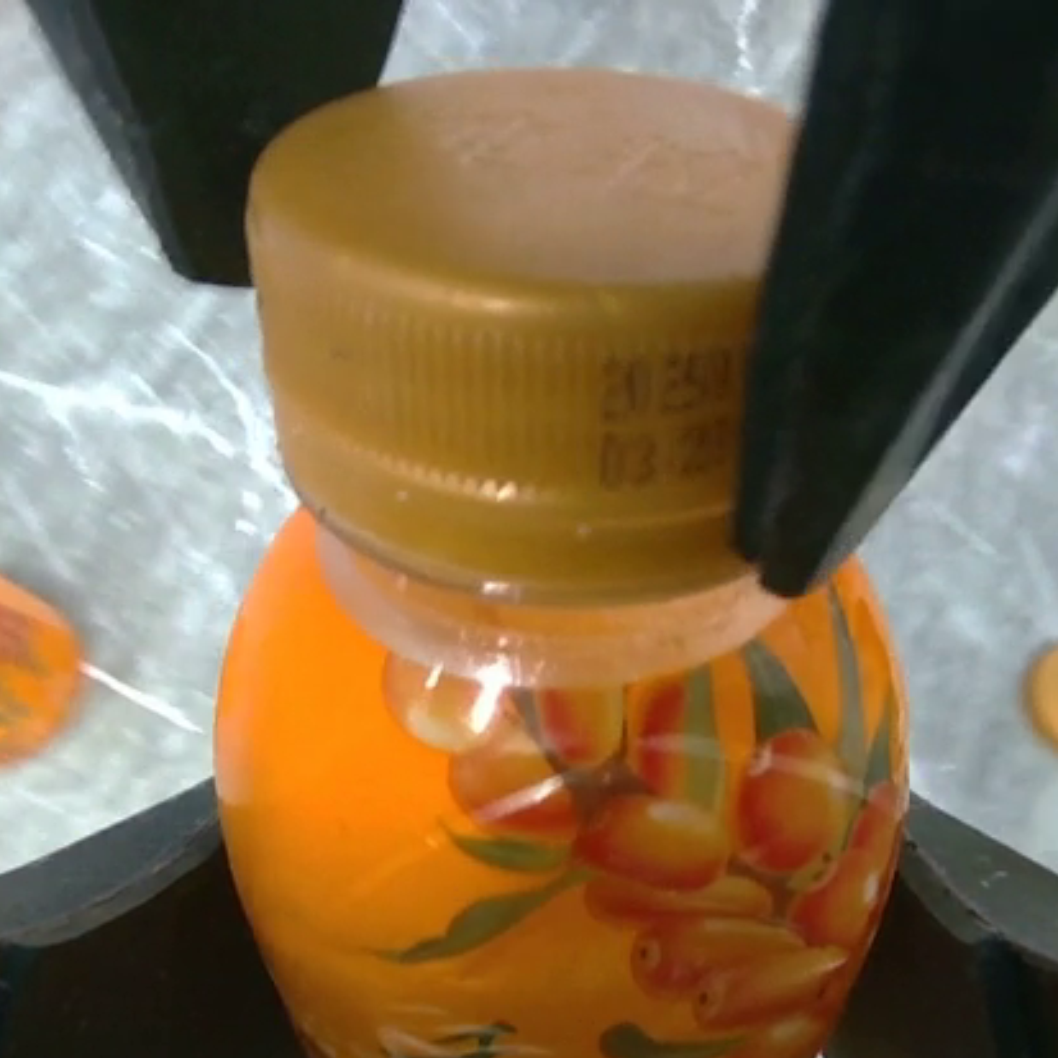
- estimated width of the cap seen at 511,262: 1.1 in
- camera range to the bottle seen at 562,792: 2.6 in
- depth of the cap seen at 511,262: 1.9 in
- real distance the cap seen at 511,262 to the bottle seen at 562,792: 1.3 in
